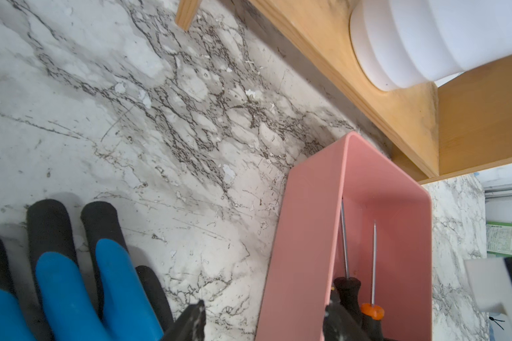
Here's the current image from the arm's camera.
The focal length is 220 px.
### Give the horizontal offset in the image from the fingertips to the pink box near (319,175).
Roughly 1.9 inches to the right for the pink box near (319,175).

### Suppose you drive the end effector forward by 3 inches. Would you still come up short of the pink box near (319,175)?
Yes.

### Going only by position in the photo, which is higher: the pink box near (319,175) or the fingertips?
In the photo, the pink box near (319,175) appears higher than the fingertips.

